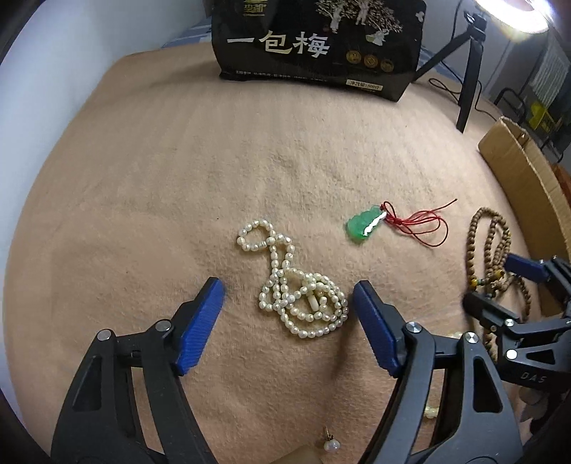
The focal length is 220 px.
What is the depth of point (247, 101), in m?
0.19
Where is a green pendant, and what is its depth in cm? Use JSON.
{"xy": [364, 225], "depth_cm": 13.5}
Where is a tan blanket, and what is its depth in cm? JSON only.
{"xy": [178, 178], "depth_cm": 14.4}
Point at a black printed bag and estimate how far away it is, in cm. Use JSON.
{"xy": [318, 46], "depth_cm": 17.9}
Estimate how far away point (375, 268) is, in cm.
12.4
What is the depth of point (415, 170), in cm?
16.5
